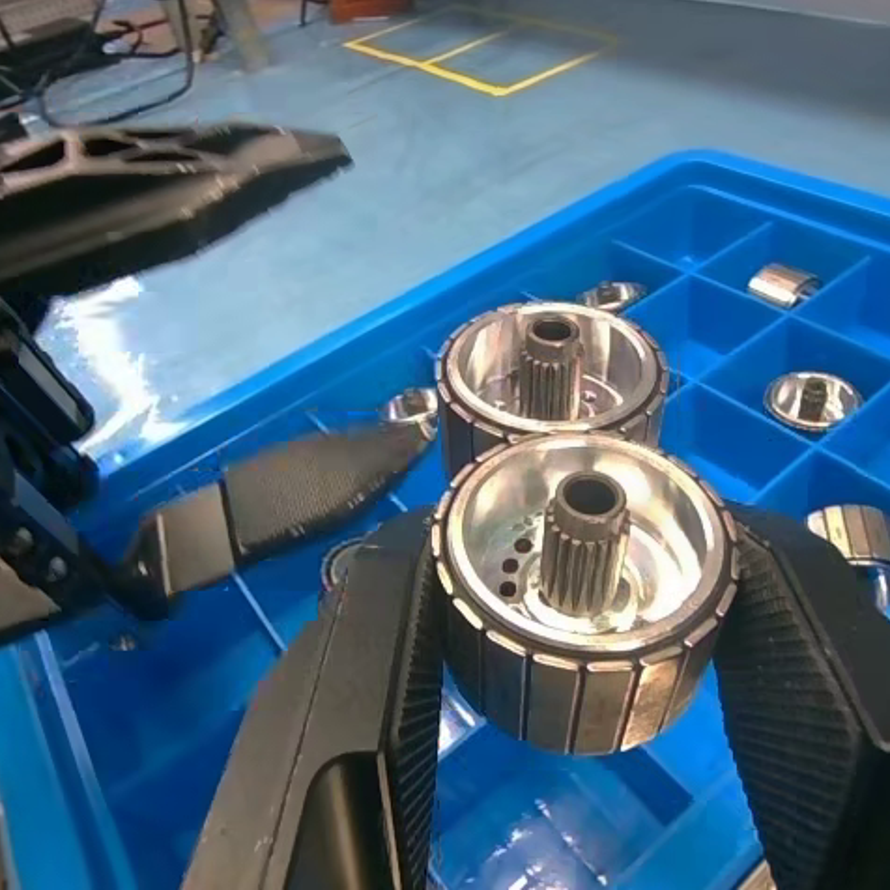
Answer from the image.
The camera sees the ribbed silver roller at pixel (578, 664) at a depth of 74 millimeters.
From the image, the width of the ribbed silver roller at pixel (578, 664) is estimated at 31 millimeters.
